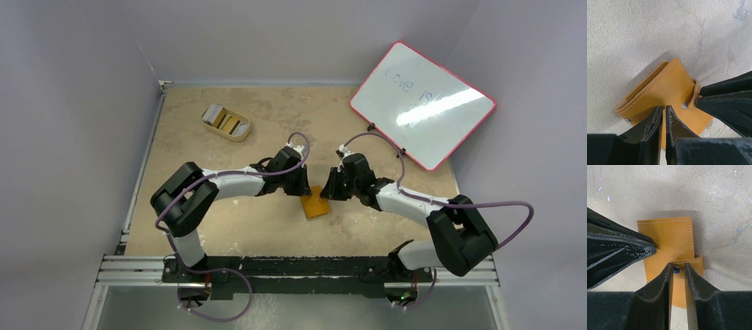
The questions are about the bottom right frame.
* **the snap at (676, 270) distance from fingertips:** 1.2 cm.
